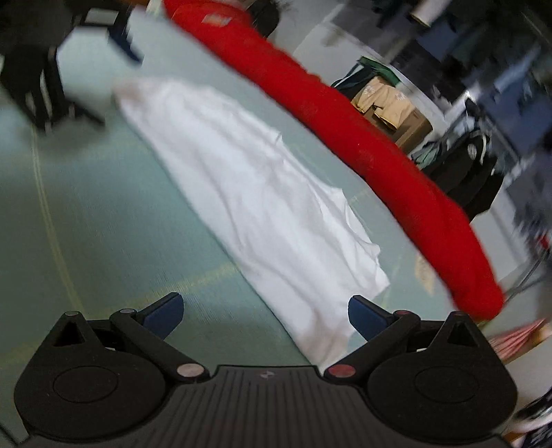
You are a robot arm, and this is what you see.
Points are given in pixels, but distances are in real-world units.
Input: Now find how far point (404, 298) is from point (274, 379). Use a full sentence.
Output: The distance of point (274, 379) from point (404, 298) is about 42.9 cm.
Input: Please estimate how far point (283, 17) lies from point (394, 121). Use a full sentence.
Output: Point (283, 17) and point (394, 121) are 153.5 cm apart.
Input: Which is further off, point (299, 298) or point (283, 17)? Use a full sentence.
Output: Comparing how far point (299, 298) and point (283, 17) are from the camera, the farther is point (283, 17).
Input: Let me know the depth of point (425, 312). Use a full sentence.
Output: The camera sees point (425, 312) at a depth of 42.9 cm.
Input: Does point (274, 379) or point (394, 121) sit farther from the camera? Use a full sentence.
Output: Depth comparison of point (274, 379) and point (394, 121): the farther is point (394, 121).
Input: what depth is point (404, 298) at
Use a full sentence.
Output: The z-distance from the camera to point (404, 298) is 39.8 cm.
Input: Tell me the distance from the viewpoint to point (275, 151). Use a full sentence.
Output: The distance between the lens and point (275, 151) is 41.4 cm.
